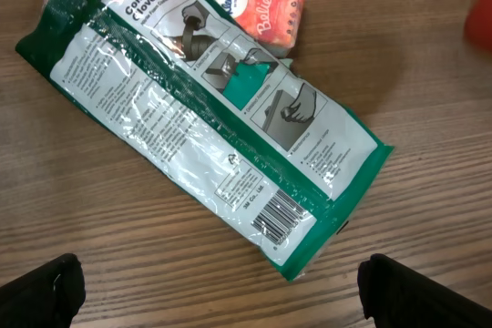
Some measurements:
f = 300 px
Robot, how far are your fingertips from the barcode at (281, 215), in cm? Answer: 14 cm
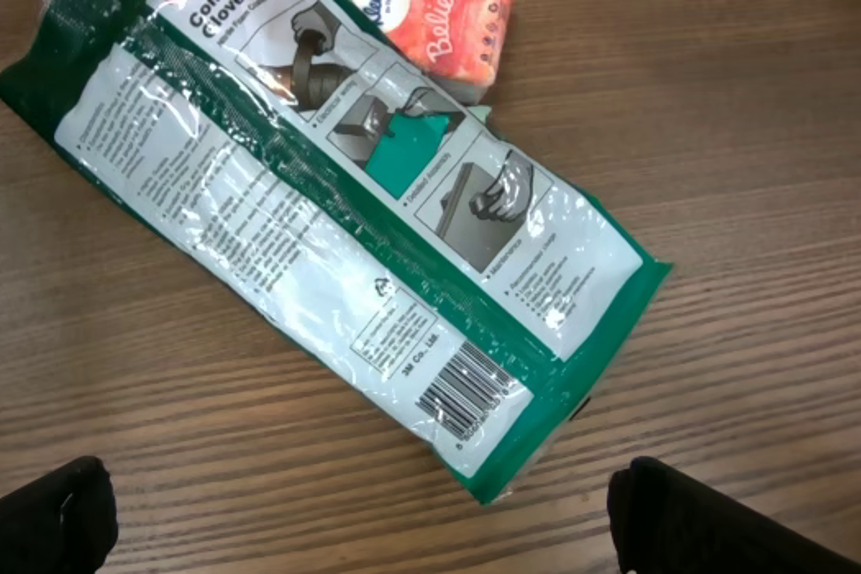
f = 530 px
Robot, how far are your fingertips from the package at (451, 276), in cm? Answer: 14 cm
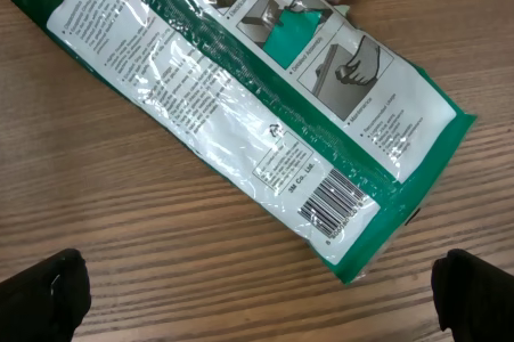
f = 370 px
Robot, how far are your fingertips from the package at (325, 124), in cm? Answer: 14 cm
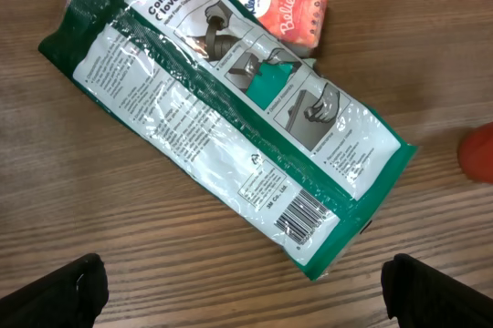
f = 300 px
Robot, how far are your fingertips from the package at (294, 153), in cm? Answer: 14 cm
